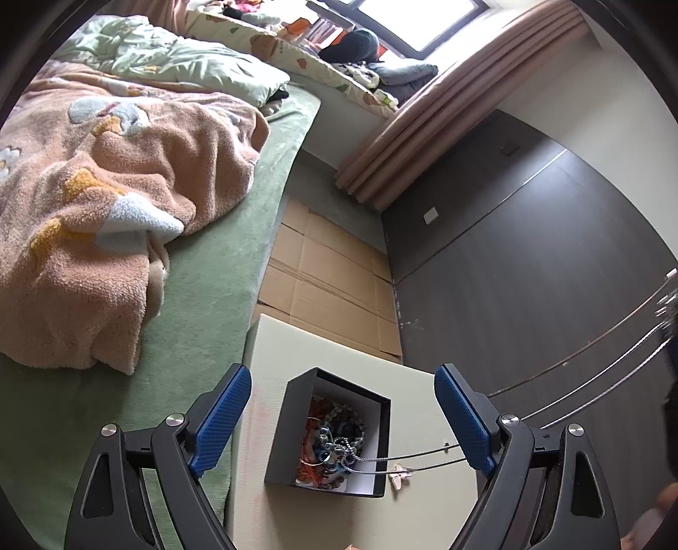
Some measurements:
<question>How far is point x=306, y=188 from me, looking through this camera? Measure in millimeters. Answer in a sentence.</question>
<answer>Point x=306, y=188 is at a depth of 1397 millimeters.</answer>
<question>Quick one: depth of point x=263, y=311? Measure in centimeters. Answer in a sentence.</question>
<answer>The distance from the camera to point x=263, y=311 is 83.3 centimeters.</answer>
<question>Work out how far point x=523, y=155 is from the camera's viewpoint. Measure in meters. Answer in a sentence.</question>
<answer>The depth of point x=523, y=155 is 0.900 meters.</answer>
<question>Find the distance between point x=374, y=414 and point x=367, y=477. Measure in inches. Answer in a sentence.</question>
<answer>The estimated distance from point x=367, y=477 to point x=374, y=414 is 2.9 inches.</answer>
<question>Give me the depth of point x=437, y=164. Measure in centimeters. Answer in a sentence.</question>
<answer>In this image, the depth of point x=437, y=164 is roughly 147.1 centimeters.</answer>
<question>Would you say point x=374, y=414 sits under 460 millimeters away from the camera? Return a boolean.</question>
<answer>True</answer>
